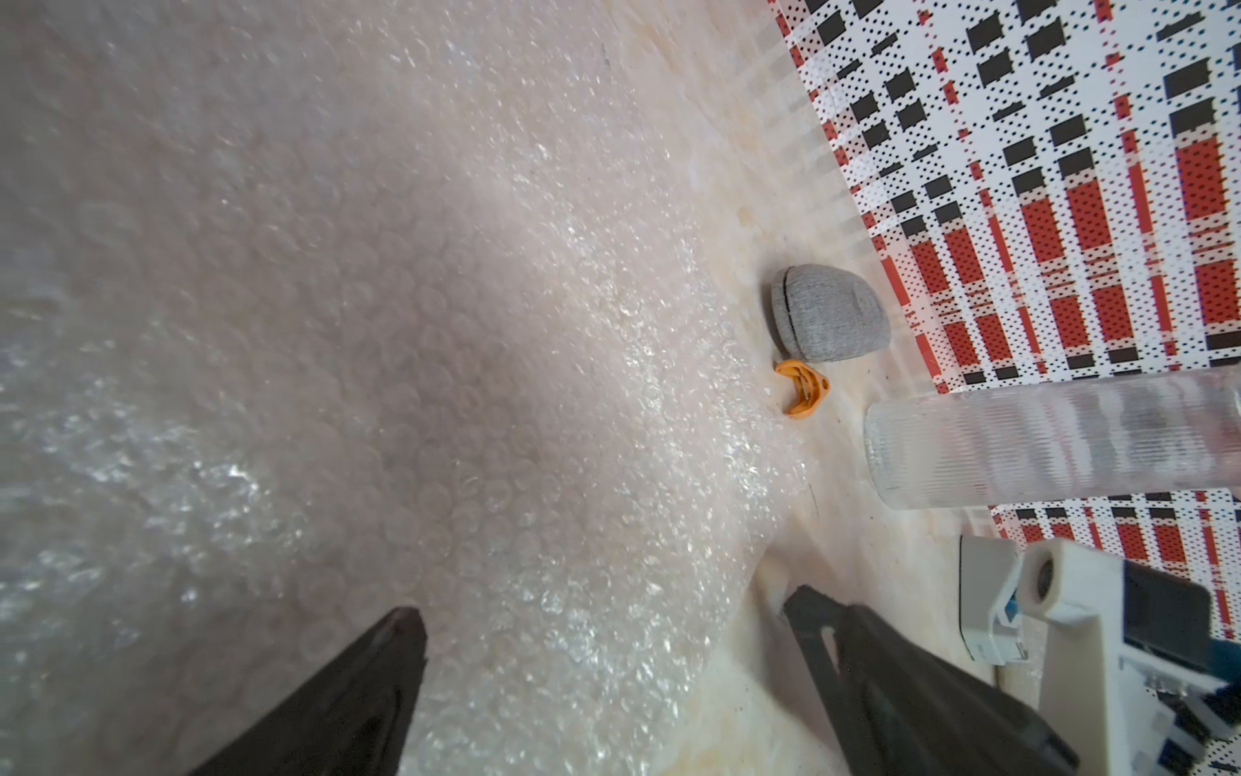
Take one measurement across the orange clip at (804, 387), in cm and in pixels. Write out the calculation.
True size ~ 3.4 cm
Edges: (798, 360), (811, 414)
Apparent size = sqrt((811 - 798)**2 + (414 - 360)**2) = 56 px
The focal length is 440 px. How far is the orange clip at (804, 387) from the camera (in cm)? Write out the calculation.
Depth = focal length * true size / apparent size = 440 * 3.4 / 56 = 26.7 cm
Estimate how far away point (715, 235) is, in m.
0.261
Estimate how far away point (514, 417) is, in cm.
14.5
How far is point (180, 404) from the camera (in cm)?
9.3
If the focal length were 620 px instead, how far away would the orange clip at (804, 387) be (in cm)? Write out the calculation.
Depth = focal length * true size / apparent size = 620 * 3.4 / 56 = 37.6 cm
